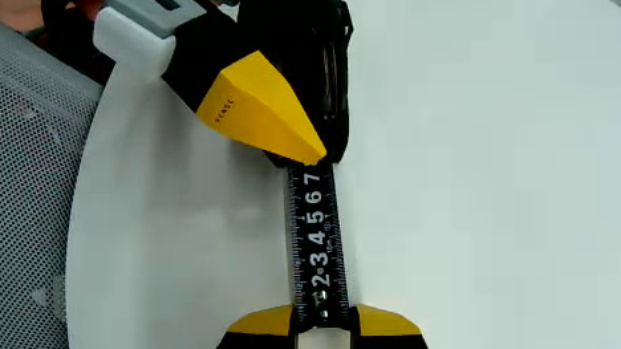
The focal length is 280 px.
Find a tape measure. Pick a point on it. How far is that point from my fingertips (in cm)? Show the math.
Where the fingertips would meet: pixel (334, 295), depth ~ 12.5 cm
Tape measure: pixel (320, 293), depth ~ 10.5 cm
Ahead = object depth - fingertip depth = 10.5 - 12.5 = -2.0 cm
Right of the fingertips ~ -0.6 cm
Down from the fingertips ~ -1.1 cm
Straight-line distance = sqrt(ahead**2 + right**2 + down**2) = sqrt((-2.0)**2 + (-0.6)**2 + (-1.1)**2) = 2.4 cm
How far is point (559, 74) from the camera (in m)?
0.171
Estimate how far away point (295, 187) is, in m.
0.122
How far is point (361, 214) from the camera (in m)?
0.141
